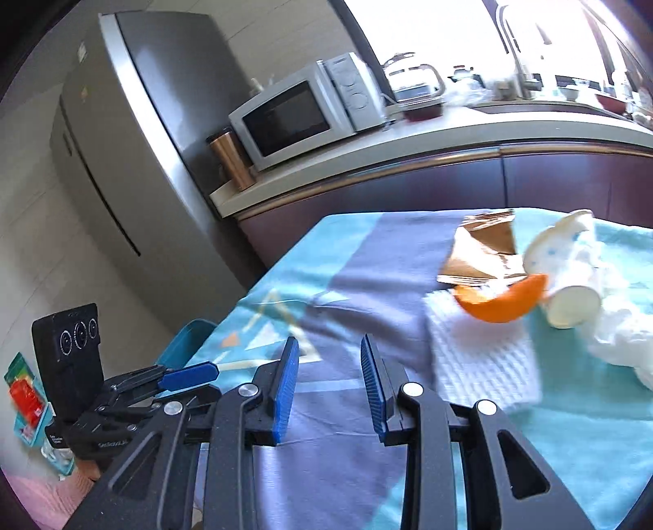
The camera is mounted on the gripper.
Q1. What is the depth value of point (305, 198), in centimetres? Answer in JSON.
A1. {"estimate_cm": 59.6}

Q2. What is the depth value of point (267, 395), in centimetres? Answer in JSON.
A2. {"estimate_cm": 7.9}

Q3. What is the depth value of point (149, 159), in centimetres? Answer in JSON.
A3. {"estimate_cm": 50.4}

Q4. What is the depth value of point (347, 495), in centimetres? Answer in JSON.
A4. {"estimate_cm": 12.2}

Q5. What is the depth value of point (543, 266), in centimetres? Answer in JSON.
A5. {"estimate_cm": 15.2}

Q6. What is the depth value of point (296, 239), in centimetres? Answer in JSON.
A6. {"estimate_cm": 69.5}

